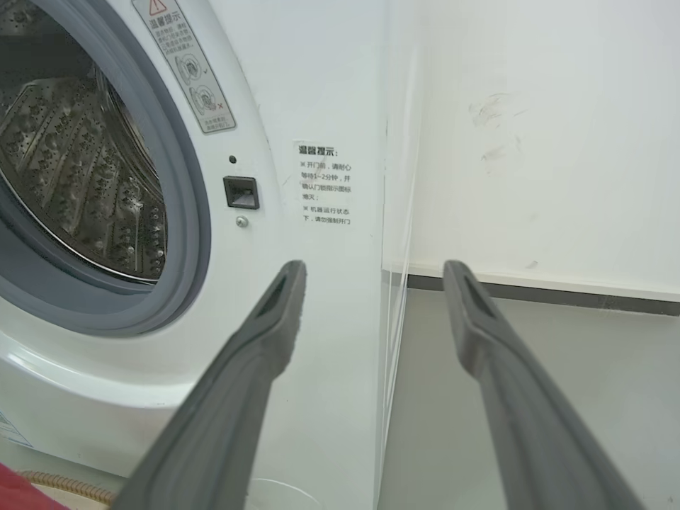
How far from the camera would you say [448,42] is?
647 millimetres

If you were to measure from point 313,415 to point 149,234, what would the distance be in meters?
0.474

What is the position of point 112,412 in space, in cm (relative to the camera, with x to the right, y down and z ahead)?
(-26.1, 18.1, 41.4)

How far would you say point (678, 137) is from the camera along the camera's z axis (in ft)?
1.982

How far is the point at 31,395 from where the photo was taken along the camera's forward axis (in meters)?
0.450

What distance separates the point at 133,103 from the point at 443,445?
61.4 cm

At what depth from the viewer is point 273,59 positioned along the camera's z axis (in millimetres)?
177

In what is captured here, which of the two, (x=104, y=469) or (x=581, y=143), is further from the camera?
(x=581, y=143)

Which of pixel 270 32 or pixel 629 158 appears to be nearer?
pixel 270 32

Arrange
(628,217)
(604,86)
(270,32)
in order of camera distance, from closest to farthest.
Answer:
(270,32), (604,86), (628,217)

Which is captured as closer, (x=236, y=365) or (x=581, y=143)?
(x=236, y=365)

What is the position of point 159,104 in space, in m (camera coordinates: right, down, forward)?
(-0.114, -0.096, 0.227)

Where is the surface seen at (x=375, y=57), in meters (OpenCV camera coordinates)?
(0.017, -0.095, 0.165)

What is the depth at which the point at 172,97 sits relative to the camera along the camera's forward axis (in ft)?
0.732

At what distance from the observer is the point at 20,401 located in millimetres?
466

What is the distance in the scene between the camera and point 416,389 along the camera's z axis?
2.182ft

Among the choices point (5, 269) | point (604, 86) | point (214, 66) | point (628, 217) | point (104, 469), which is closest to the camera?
point (214, 66)

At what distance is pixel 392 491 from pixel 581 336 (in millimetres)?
560

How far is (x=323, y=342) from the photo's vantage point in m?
0.270

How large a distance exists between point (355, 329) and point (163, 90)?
20.2 cm

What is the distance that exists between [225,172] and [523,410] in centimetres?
22.6

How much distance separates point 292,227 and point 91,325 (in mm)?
278

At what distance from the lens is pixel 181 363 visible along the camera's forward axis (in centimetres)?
36.4
